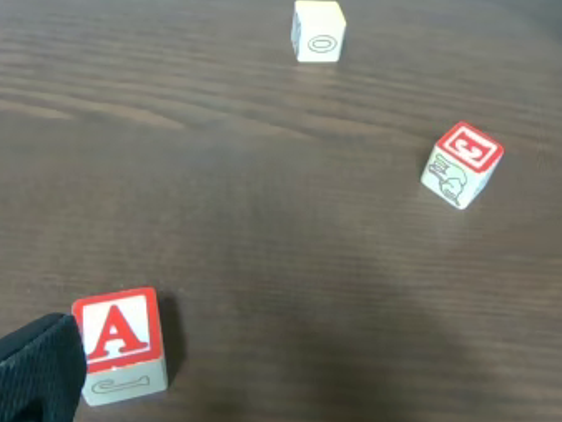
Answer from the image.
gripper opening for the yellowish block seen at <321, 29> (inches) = 1.4
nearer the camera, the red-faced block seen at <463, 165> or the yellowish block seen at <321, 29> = red-faced block
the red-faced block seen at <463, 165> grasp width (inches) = 1.3
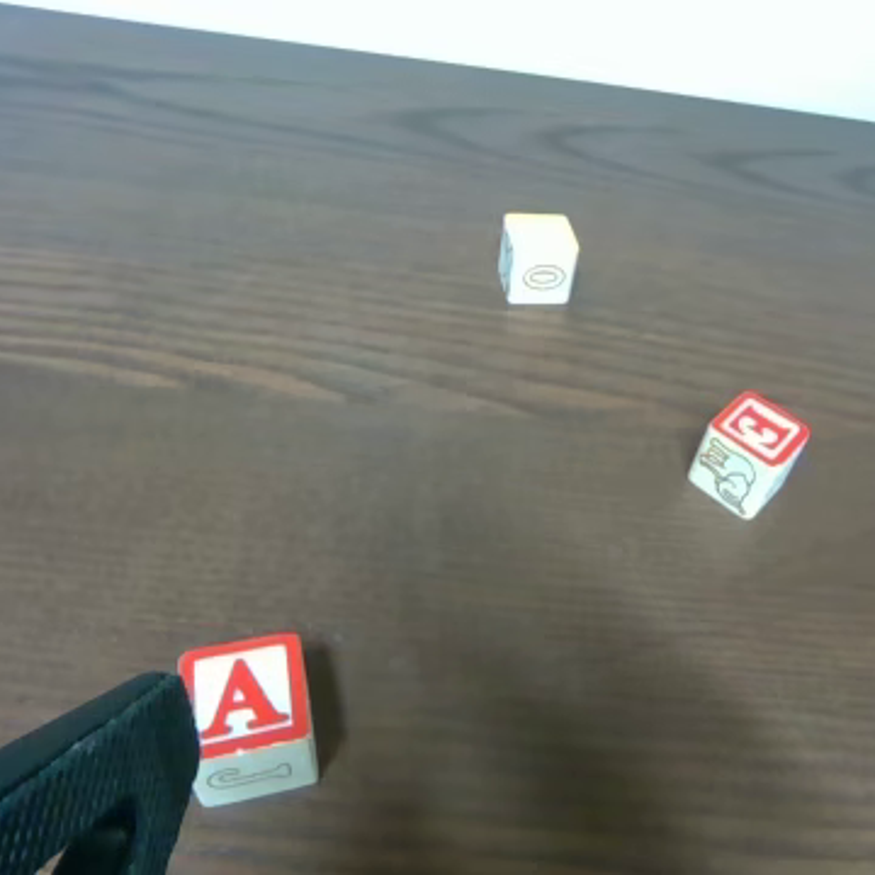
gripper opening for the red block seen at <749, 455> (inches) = 1.3
